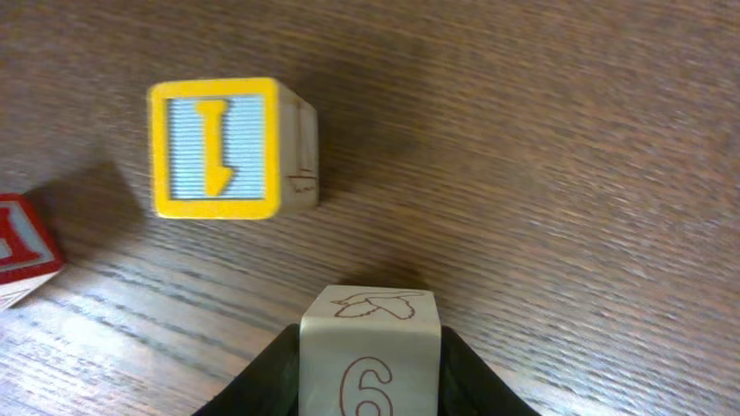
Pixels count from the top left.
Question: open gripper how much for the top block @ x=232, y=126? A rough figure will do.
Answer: 40 millimeters.

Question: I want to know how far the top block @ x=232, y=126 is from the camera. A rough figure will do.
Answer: 80 millimeters.

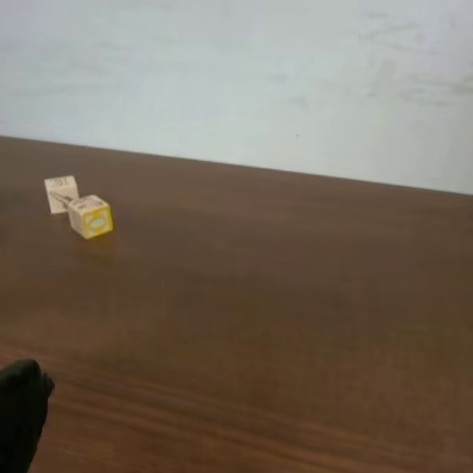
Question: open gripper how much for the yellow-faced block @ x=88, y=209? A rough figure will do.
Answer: 38 millimeters.

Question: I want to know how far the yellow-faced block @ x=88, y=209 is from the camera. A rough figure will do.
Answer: 448 millimeters.

